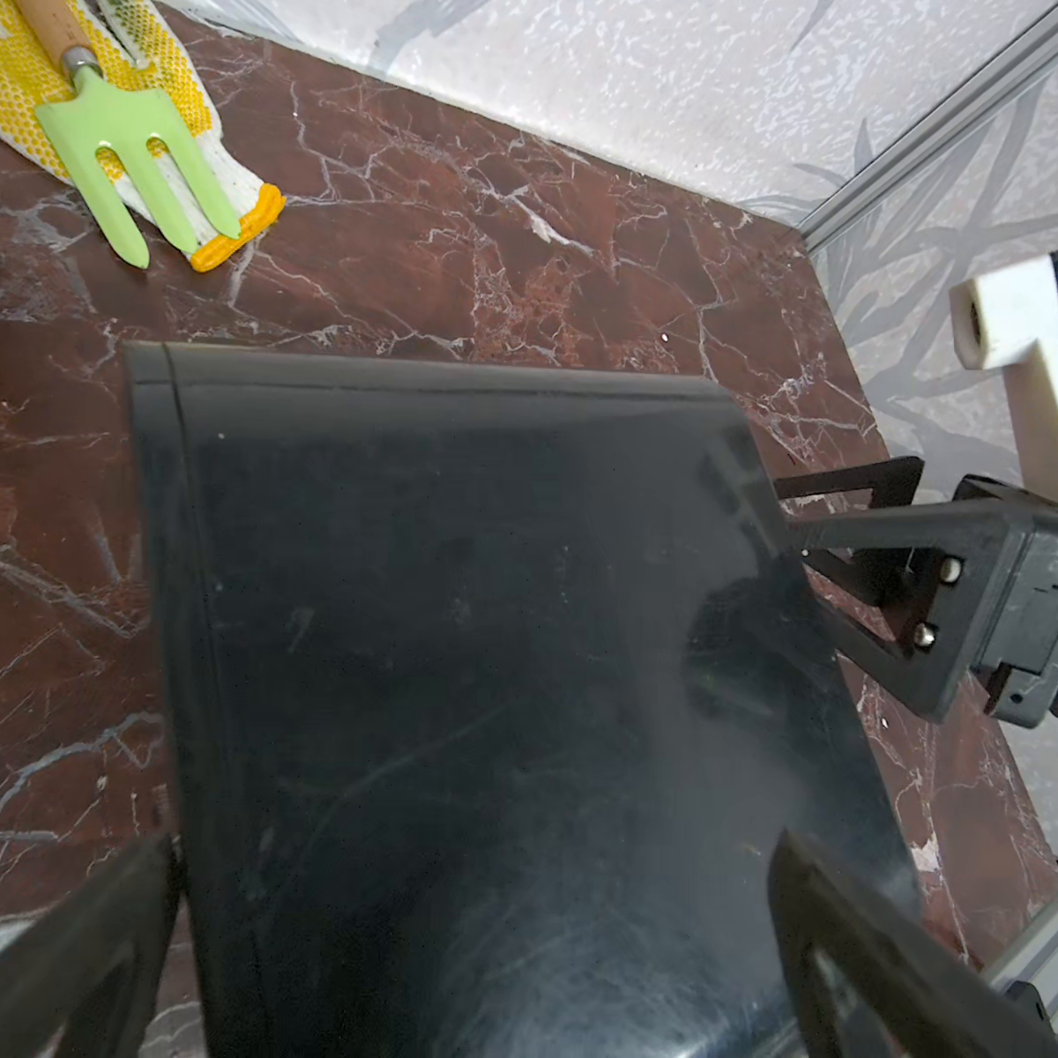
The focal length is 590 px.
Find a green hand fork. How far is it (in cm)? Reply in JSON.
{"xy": [113, 119], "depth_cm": 31.6}
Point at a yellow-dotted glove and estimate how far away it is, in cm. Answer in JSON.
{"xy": [142, 56], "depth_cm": 34.7}
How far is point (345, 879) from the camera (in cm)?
10.1
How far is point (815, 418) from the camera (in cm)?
61.4
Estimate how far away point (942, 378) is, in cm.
68.8
